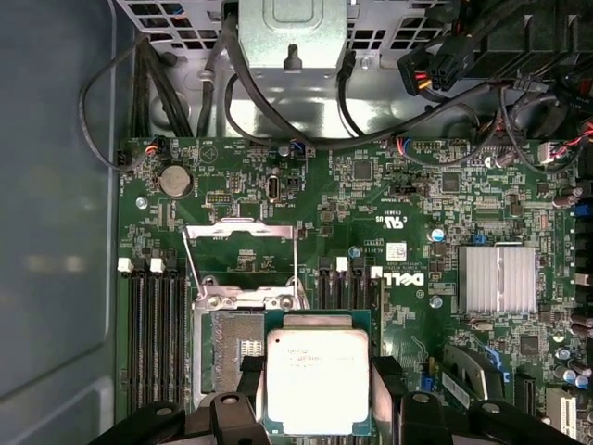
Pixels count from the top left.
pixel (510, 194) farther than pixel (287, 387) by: 9.5 centimeters
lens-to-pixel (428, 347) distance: 23.9 centimeters
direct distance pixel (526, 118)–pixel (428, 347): 16.4 centimeters
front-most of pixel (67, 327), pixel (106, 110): pixel (67, 327)
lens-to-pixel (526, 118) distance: 24.0 centimeters
